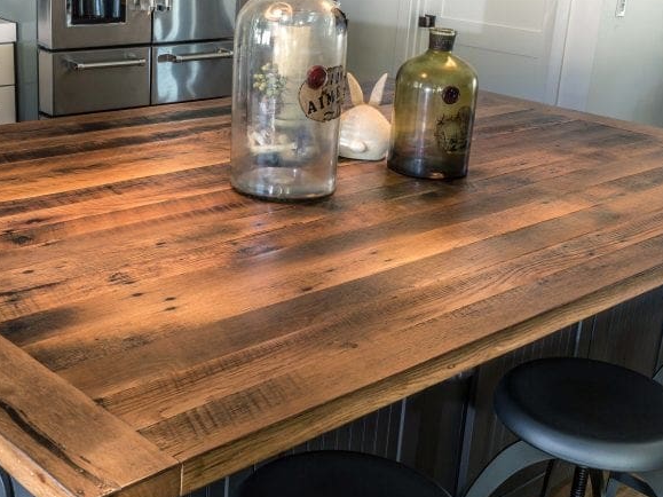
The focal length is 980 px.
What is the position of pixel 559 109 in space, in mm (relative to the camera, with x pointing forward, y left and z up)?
(2872, -659, 404)

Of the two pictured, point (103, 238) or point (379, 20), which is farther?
point (379, 20)

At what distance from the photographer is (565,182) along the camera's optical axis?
205cm

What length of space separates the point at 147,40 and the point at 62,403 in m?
3.22

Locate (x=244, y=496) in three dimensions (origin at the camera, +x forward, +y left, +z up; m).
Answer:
(1.29, 0.12, -0.33)

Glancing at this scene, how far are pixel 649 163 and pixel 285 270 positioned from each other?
118 cm

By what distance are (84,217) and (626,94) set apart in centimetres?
372

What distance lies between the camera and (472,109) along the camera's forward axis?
1.95 m

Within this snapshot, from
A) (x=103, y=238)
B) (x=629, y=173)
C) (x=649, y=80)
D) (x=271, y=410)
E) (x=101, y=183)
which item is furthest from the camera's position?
(x=649, y=80)

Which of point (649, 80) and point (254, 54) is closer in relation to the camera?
point (254, 54)

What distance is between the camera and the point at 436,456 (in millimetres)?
2160

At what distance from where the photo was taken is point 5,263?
1.36 meters

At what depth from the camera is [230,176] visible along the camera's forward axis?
6.10 ft

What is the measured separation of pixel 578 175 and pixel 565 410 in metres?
0.65

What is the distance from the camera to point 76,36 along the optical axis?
148 inches

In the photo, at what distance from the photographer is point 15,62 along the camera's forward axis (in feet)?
12.8

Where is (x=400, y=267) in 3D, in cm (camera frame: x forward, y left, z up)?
(149, -10, -3)

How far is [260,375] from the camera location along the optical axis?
111cm

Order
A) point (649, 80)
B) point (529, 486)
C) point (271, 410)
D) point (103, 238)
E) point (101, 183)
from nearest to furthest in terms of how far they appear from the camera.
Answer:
1. point (271, 410)
2. point (103, 238)
3. point (101, 183)
4. point (529, 486)
5. point (649, 80)

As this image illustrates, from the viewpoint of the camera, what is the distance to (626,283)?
5.00ft

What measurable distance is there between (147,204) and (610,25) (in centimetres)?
332

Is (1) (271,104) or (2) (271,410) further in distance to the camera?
(1) (271,104)

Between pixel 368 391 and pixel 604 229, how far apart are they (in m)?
0.80
